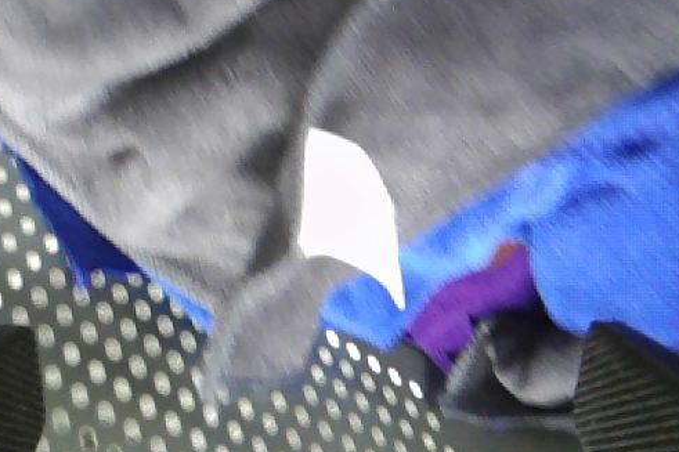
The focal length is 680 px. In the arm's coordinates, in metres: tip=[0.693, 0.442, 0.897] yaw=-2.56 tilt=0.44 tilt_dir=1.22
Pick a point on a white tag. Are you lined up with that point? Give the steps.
White tag: at (346, 209)
Where the gripper would land: (410, 154)
Gap right in the picture ≈ -0.011 m
Gap up in the picture ≈ -0.006 m
Picture right, in the arm's axes = (cos(yaw), sin(yaw)) = (cos(-2.56), sin(-2.56)) = (-0.836, -0.549)
Picture up, in the arm's axes = (-sin(yaw), cos(yaw)) = (0.549, -0.836)
Move = gap right × picture right + gap up × picture up = -0.011 × (-0.836, -0.549) + (-0.006) × (0.549, -0.836) = (0.006, 0.011) m
Goal = tip + move = (0.693, 0.442) + (0.006, 0.011) = (0.699, 0.453) m
Length of the move = √(0.006² + 0.011²) = 0.013 m
Lined up (within 0.02 m)? 0.013 < 0.02, so yes
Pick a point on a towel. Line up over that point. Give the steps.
Towel: at (148, 100)
Where the gripper would land: (410, 154)
Gap right in the picture ≈ -0.069 m
Gap up in the picture ≈ 0.010 m
Picture right, in the arm's axes = (cos(yaw), sin(yaw)) = (cos(-2.56), sin(-2.56)) = (-0.836, -0.549)
Picture up, in the arm's axes = (-sin(yaw), cos(yaw)) = (0.549, -0.836)
Move = gap right × picture right + gap up × picture up = -0.069 × (-0.836, -0.549) + 0.010 × (0.549, -0.836) = (0.063, 0.030) m
Goal = tip + move = (0.693, 0.442) + (0.063, 0.030) = (0.756, 0.472) m
Length of the move = √(0.063² + 0.030²) = 0.070 m
Lined up before the move (within 0.02 m)? 0.070 ≥ 0.02, so no
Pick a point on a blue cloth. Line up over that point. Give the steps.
Blue cloth: at (603, 238)
Where the gripper would land: (410, 154)
Gap right in the picture ≈ 0.055 m
Gap up in the picture ≈ -0.029 m
Picture right, in the arm's axes = (cos(yaw), sin(yaw)) = (cos(-2.56), sin(-2.56)) = (-0.836, -0.549)
Picture up, in the arm's axes = (-sin(yaw), cos(yaw)) = (0.549, -0.836)
Move = gap right × picture right + gap up × picture up = 0.055 × (-0.836, -0.549) + (-0.029) × (0.549, -0.836) = (-0.062, -0.006) m
Goal = tip + move = (0.693, 0.442) + (-0.062, -0.006) = (0.631, 0.436) m
Length of the move = √((-0.062)² + (-0.006)²) = 0.062 m
Lined up before the move (within 0.02 m)? 0.062 ≥ 0.02, so no
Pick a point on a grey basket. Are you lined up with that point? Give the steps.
Grey basket: at (148, 433)
Where the gripper would land: (410, 154)
Gap right in the picture ≈ -0.074 m
Gap up in the picture ≈ -0.115 m
Picture right, in the arm's axes = (cos(yaw), sin(yaw)) = (cos(-2.56), sin(-2.56)) = (-0.836, -0.549)
Picture up, in the arm's axes = (-sin(yaw), cos(yaw)) = (0.549, -0.836)
Move = gap right × picture right + gap up × picture up = -0.074 × (-0.836, -0.549) + (-0.115) × (0.549, -0.836) = (-0.001, 0.137) m
Goal = tip + move = (0.693, 0.442) + (-0.001, 0.137) = (0.692, 0.579) m
Length of the move = √((-0.001)² + 0.137²) = 0.137 m
Lined up (within 0.02 m)? 0.137 ≥ 0.02, so no
